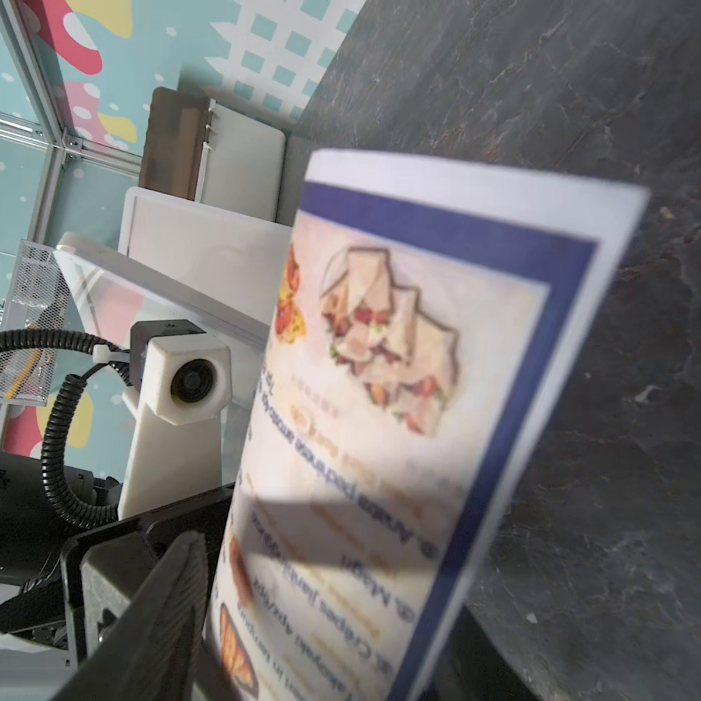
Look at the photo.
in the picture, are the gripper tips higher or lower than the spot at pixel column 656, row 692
higher
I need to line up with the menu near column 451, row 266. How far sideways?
2.2 cm right
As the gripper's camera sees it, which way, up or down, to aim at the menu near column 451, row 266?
up
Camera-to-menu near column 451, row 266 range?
5.6 cm
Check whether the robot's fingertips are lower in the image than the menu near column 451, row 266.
yes
